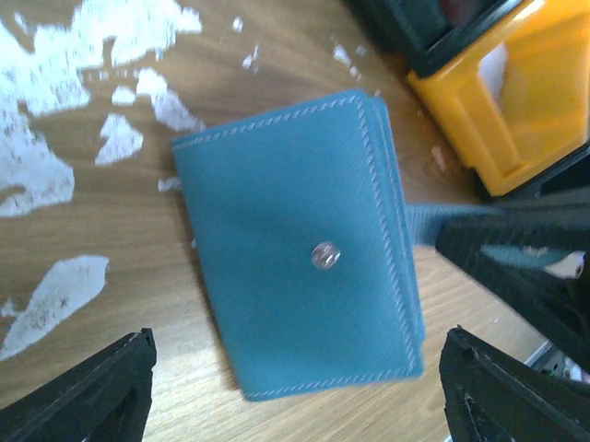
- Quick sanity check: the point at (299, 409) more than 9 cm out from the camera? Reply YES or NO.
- YES
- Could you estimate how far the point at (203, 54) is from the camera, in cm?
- In camera coordinates, the point at (203, 54) has a depth of 14.4 cm.
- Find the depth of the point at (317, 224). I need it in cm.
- The point at (317, 224) sits 12.6 cm from the camera.
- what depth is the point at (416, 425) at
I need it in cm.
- The point at (416, 425) appears at a camera distance of 23.8 cm.
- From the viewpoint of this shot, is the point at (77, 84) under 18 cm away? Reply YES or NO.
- YES
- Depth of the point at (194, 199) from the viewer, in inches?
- In camera coordinates, the point at (194, 199) has a depth of 5.1 in.
